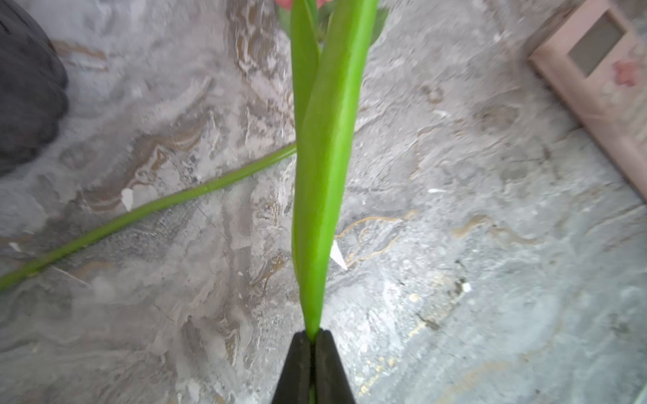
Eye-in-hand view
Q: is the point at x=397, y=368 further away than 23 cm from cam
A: No
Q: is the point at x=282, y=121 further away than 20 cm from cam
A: No
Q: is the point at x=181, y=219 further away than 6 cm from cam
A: Yes
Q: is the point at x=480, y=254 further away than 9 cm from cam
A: Yes
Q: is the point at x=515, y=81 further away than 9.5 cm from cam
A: Yes
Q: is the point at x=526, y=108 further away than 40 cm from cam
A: No
